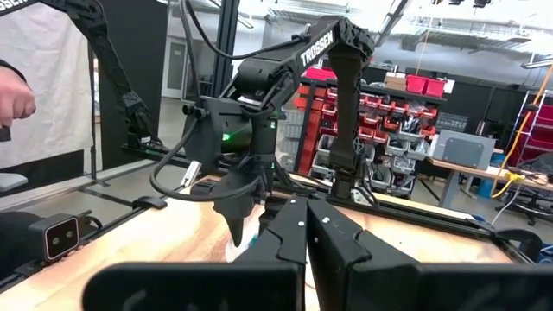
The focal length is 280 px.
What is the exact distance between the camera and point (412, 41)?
4116mm

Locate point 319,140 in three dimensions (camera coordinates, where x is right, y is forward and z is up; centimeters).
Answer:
(36.9, 250.7, 14.5)

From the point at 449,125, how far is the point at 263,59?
12.216 ft

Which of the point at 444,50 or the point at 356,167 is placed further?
the point at 444,50

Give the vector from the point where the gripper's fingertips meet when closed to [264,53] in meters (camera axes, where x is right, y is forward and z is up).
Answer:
(-0.029, 0.282, 0.162)

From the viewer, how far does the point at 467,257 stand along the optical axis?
1.795ft

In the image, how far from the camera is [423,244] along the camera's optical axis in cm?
57.5

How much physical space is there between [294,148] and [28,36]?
226.2 cm

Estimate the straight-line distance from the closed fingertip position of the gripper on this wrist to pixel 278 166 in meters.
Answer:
0.616

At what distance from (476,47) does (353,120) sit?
438.7 cm

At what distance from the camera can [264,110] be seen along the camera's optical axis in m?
0.348

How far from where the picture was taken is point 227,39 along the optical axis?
0.685m

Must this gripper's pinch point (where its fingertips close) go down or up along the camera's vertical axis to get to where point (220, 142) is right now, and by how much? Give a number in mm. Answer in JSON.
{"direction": "up", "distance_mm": 35}

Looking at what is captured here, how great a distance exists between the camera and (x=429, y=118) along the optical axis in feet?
6.727

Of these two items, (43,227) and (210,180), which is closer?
(43,227)

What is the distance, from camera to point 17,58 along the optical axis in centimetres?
201.1

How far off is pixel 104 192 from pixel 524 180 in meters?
3.199

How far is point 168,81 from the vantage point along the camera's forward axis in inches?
170.35

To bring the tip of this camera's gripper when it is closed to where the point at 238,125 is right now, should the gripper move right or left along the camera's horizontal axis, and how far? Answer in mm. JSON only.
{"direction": "left", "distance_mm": 59}

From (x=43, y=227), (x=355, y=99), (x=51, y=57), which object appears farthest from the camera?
(x=51, y=57)

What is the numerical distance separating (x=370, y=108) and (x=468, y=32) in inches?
114.08

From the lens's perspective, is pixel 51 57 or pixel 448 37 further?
pixel 448 37

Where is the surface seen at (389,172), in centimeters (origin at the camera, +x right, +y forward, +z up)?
(87.0, 218.5, -12.3)

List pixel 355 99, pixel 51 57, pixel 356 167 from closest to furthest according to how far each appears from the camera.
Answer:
1. pixel 355 99
2. pixel 356 167
3. pixel 51 57

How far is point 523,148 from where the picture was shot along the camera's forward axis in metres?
3.394

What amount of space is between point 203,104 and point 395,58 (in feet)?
15.031

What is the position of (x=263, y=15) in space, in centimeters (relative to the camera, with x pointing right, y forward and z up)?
(-23.9, 475.3, 241.3)
